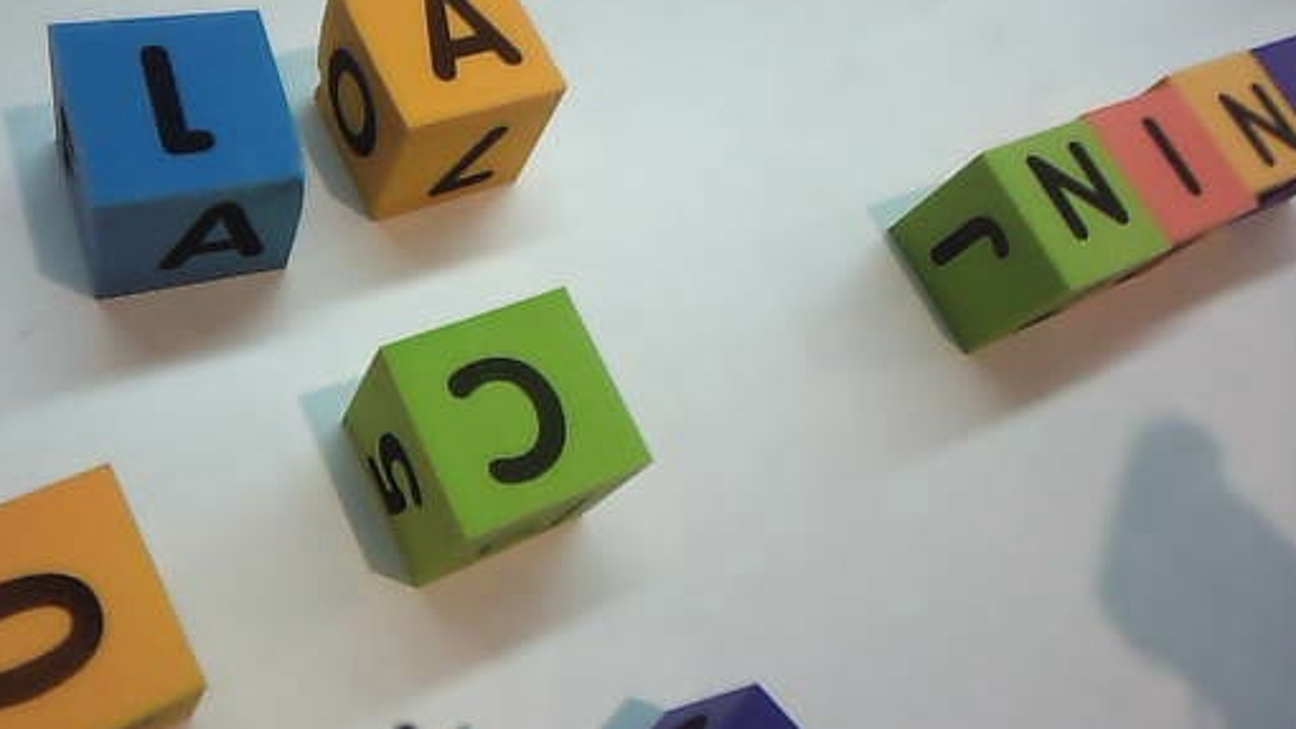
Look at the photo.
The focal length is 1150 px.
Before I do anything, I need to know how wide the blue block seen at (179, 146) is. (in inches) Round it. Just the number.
2

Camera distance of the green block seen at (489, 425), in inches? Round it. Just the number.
10

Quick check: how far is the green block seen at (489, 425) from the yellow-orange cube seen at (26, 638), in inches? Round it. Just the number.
4

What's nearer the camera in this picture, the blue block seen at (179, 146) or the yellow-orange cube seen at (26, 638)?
yellow-orange cube

